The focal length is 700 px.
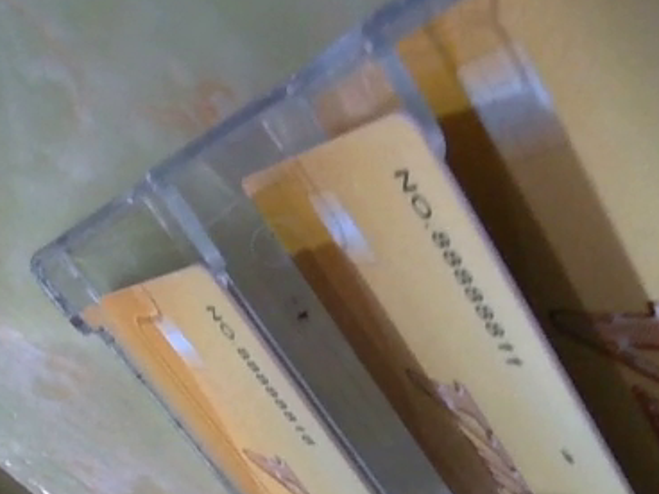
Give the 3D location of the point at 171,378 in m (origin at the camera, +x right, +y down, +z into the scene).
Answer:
(-0.028, 0.024, 0.125)

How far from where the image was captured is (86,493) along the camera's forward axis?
14.1 centimetres

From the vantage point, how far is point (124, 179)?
5.22 inches

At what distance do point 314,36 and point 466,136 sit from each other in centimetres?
6.8

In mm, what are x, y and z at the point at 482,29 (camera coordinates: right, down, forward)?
(14, -20, 64)

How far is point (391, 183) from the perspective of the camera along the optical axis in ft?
0.232

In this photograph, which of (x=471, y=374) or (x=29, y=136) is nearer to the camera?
(x=471, y=374)

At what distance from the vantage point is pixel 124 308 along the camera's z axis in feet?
0.394

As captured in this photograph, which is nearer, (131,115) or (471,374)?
(471,374)

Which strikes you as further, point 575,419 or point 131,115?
point 131,115

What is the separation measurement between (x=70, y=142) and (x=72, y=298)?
2.9 cm

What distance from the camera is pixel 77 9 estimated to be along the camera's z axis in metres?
0.127

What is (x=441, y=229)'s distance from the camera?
0.223 ft

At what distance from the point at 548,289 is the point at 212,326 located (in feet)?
0.150

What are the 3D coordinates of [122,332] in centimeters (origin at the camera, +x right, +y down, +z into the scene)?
(-3.7, 1.6, 12.8)

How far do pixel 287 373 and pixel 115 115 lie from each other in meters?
0.066

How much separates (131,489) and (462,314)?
97 mm

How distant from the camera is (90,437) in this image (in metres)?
0.139

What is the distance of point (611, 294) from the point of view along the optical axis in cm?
7.1

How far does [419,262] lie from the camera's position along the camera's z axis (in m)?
0.076
